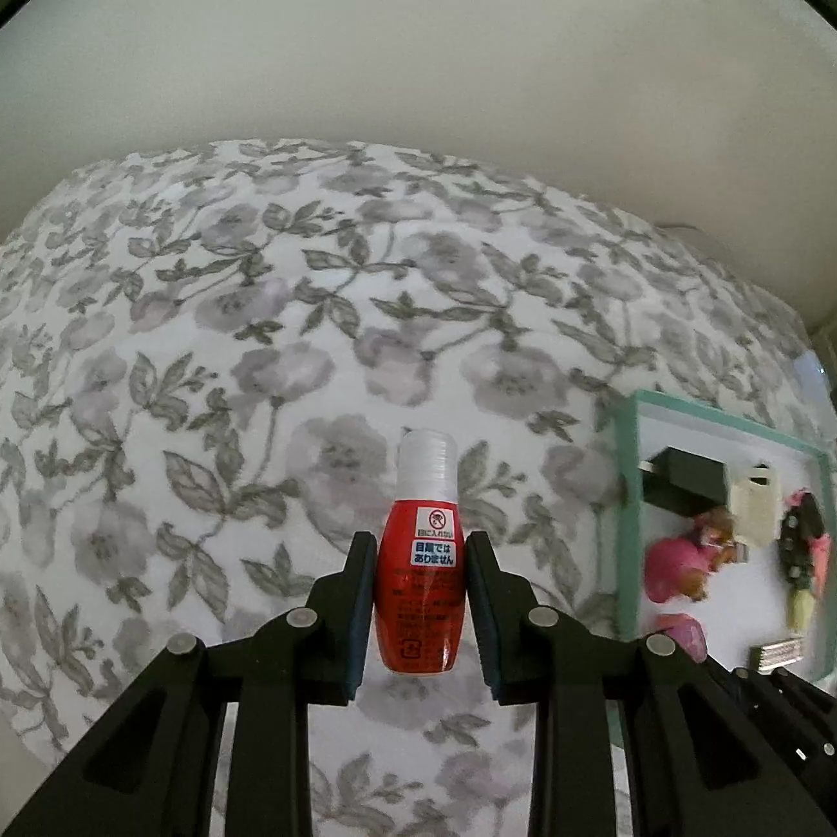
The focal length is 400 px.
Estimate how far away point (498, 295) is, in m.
0.29
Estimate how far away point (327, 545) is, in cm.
21.1
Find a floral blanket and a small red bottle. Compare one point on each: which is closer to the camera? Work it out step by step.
Floral blanket: at (158, 416), depth ~ 22.8 cm
Small red bottle: at (419, 570), depth ~ 10.6 cm
Compare the depths: 10.6 < 22.8
Closer to the camera: small red bottle
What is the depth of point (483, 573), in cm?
9.6
